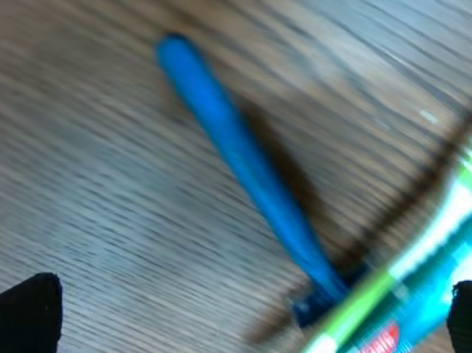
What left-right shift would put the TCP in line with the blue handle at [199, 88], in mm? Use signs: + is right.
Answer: -17
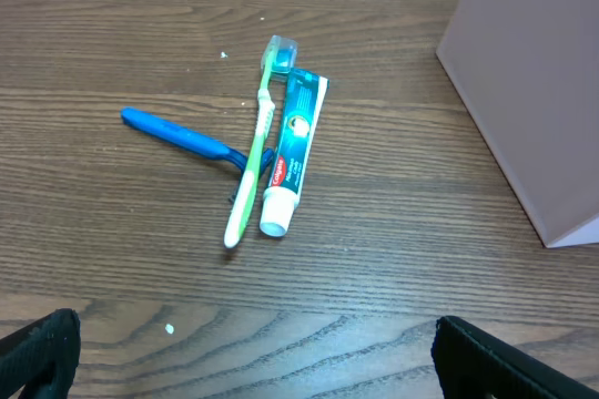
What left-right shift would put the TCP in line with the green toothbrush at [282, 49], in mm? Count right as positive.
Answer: +18
